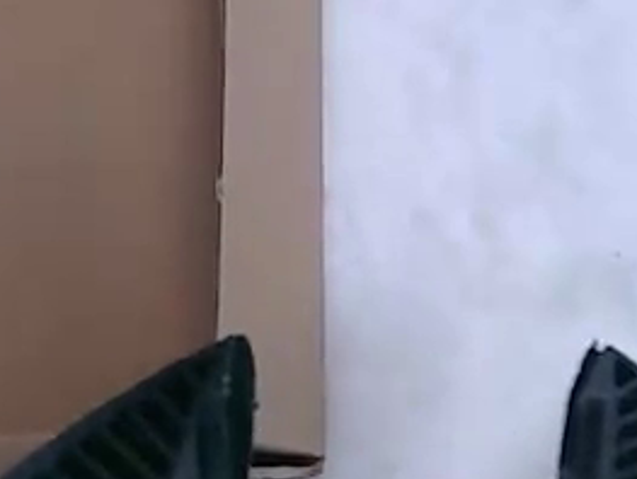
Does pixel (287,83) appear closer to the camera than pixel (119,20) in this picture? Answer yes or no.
yes

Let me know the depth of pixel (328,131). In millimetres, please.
213 millimetres

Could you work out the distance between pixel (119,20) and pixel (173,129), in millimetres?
30 millimetres

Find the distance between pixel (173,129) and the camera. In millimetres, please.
226 millimetres

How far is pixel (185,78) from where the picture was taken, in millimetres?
227 millimetres

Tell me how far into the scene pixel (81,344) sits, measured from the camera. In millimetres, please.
221 millimetres

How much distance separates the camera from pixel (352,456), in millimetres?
198 millimetres

